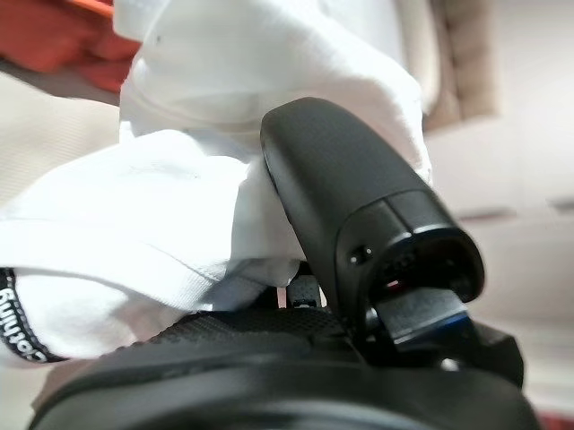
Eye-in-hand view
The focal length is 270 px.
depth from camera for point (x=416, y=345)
Its depth is about 47 mm.
